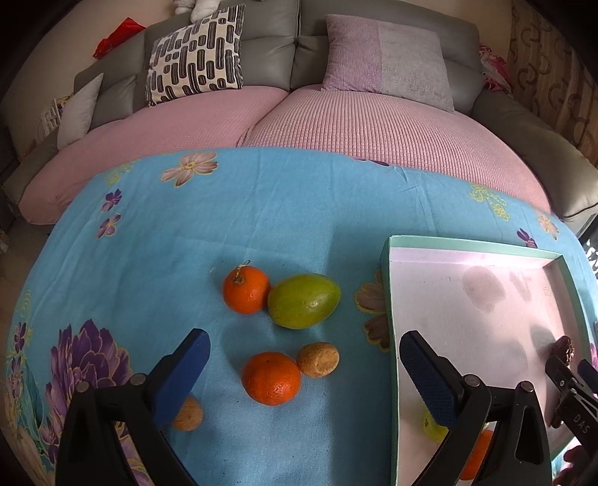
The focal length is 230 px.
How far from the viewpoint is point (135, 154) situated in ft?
1.142

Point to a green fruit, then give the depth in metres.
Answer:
[304, 305], 0.140 metres

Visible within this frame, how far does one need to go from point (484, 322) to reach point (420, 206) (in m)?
0.141

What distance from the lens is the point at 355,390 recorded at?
13.1 cm

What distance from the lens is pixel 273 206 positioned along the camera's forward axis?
222 millimetres

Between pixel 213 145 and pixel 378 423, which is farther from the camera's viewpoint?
pixel 213 145

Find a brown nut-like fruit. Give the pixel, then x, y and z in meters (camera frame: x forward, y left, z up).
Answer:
(318, 360), at (0.126, -0.009, -0.057)

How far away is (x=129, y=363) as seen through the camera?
5.20 inches

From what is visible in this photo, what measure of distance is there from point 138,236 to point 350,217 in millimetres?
227

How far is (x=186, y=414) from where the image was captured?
103 mm

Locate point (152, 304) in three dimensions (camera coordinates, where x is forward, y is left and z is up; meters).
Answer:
(0.163, 0.129, -0.035)

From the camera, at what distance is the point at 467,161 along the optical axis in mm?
305

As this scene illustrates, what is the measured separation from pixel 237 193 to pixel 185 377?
0.662 ft

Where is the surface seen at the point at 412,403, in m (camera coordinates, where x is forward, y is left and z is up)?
(0.121, -0.074, -0.094)

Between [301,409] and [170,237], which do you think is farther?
[170,237]

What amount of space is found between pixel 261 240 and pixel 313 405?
0.457 ft

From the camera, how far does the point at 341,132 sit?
0.333 meters

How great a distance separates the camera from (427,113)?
40.3cm

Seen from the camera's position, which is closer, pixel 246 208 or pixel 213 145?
pixel 246 208
